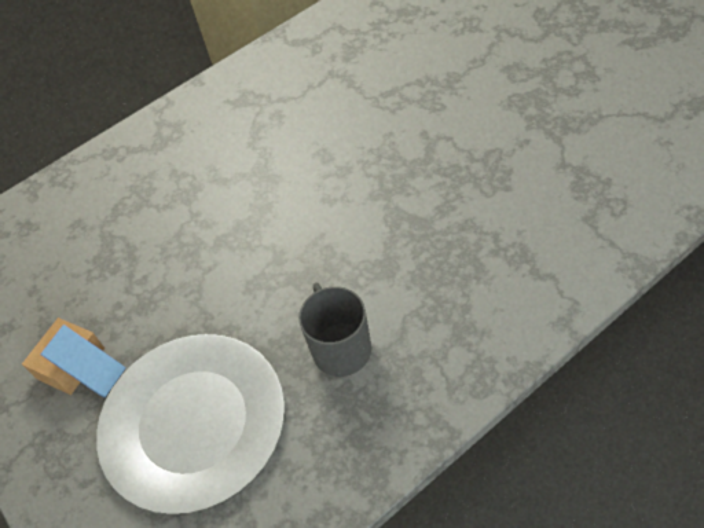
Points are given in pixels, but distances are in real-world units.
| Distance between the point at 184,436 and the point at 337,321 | 0.27 m |
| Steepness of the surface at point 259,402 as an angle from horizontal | 12 degrees |
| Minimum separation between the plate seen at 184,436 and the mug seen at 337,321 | 0.06 m |
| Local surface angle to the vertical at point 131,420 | 74 degrees |
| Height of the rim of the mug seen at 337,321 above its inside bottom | 0.09 m |
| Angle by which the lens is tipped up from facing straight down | 36 degrees |
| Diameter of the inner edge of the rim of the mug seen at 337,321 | 0.08 m |
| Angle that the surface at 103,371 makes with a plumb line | 47 degrees |
